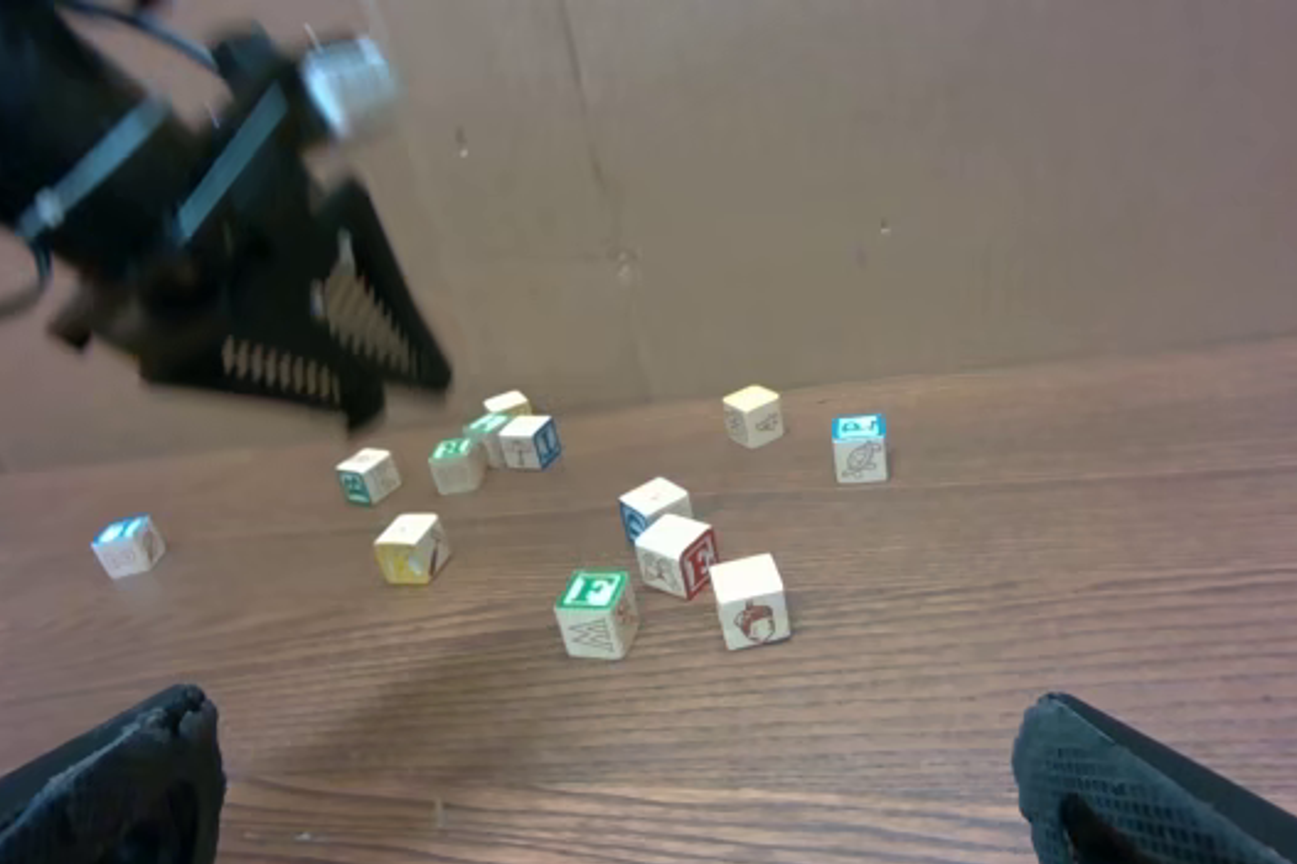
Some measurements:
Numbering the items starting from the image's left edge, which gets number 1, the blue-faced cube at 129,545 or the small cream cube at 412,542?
The blue-faced cube.

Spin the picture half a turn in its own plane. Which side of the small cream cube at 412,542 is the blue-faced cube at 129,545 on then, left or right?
Right.

